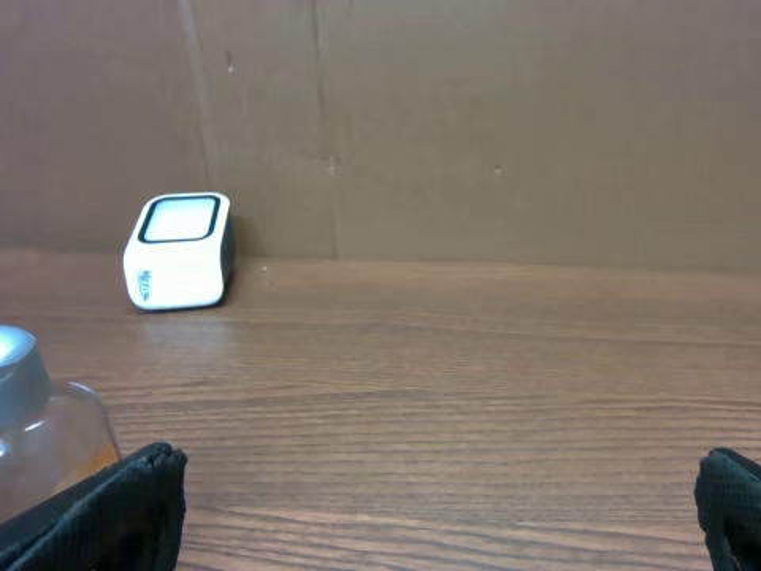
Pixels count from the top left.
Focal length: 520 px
the bottle offset left or right: Left by 14.4 cm.
TCP to the bottle along tool axis: 6.4 cm.
